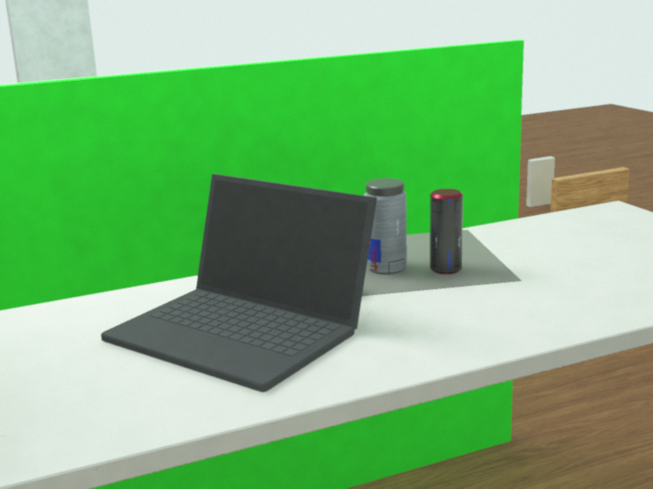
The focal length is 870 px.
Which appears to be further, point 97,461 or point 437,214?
point 437,214

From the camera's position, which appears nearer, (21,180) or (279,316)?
(279,316)

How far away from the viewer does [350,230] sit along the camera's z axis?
1.222 meters

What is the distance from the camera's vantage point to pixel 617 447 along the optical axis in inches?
90.97

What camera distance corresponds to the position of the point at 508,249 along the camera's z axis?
1536 mm

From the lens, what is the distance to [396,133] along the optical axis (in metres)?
1.958

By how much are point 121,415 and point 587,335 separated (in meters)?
0.625

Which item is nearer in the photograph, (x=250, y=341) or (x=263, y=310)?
(x=250, y=341)

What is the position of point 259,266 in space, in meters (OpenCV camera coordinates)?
(-0.101, 0.033, 1.311)

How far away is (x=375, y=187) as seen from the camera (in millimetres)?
1394

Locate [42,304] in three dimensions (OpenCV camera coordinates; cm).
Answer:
(-44.9, 9.5, 137.3)

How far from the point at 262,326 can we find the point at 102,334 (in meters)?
0.225

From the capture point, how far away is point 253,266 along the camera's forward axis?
4.320ft

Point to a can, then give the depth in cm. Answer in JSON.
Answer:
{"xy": [446, 231], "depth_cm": 140.1}

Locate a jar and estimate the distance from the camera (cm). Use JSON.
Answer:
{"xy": [388, 226], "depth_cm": 140.6}

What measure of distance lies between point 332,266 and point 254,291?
0.147 metres

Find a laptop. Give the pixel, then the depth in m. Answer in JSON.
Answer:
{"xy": [263, 284], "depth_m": 1.305}

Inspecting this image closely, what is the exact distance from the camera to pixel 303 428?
1.024 meters

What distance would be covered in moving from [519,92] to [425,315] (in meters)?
0.966

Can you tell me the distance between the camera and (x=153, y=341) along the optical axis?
3.916 feet
